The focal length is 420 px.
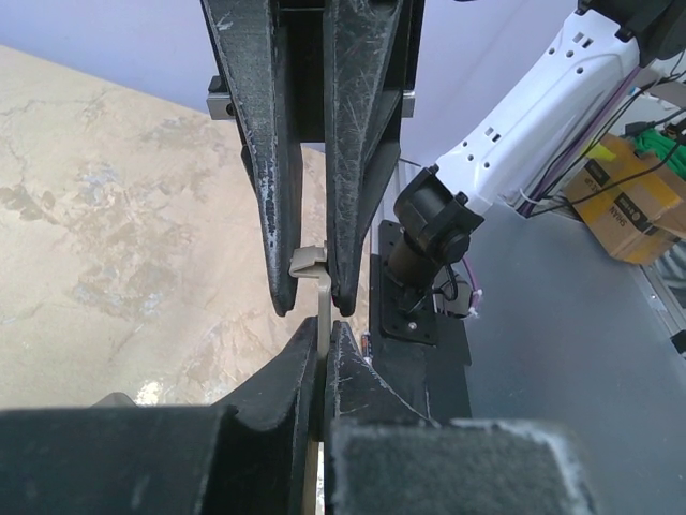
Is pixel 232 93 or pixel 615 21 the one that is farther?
pixel 615 21

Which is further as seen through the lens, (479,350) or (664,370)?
(664,370)

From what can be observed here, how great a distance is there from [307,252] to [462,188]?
0.334 m

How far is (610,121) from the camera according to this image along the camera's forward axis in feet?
2.256

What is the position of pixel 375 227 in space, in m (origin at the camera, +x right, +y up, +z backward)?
(0.037, 0.047, -0.604)

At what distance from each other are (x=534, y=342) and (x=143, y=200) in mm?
519

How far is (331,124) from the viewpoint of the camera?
105mm

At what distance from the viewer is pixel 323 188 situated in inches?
24.81

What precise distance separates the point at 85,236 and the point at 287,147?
40.7cm

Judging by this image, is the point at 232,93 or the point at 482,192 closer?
the point at 232,93

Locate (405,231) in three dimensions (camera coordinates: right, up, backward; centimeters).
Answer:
(6.3, 3.3, -47.2)

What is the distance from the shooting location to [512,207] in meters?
0.779

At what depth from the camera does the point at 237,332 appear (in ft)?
1.359

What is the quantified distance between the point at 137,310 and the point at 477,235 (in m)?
0.502

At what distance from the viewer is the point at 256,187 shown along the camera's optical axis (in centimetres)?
10.7

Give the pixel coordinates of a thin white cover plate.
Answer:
(321, 305)

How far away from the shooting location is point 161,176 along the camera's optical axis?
20.74 inches

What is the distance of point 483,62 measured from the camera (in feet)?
2.076
